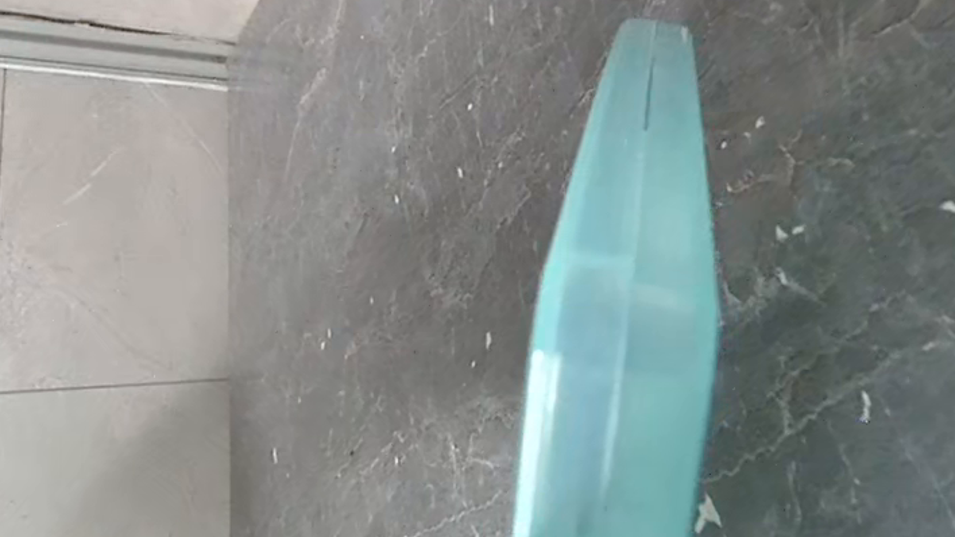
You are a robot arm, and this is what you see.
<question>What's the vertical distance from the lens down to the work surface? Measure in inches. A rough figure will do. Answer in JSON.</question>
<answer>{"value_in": 7}</answer>
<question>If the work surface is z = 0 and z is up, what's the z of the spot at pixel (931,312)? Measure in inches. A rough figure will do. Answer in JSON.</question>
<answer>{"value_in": 0}</answer>
